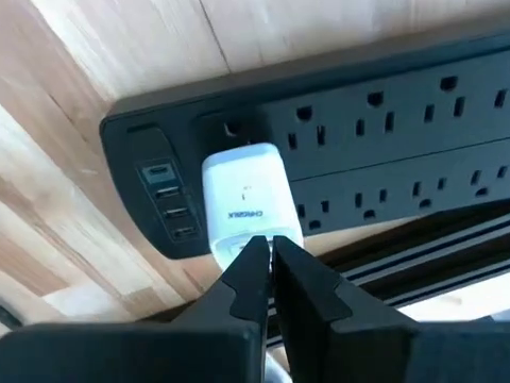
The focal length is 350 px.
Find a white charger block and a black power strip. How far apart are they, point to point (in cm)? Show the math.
White charger block: pixel (248, 209), depth ≈ 13.2 cm
Black power strip: pixel (409, 118), depth ≈ 15.7 cm
Gap in the image plane ≈ 8.4 cm
Depth gap = 15.7 − 13.2 = 2.5 cm
Straight-line distance = √(gap in the image plane² + depth gap²) = √(8.4² + 2.5²) = 8.8 cm
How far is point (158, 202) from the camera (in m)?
0.18
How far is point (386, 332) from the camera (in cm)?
4.3
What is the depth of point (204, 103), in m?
0.15
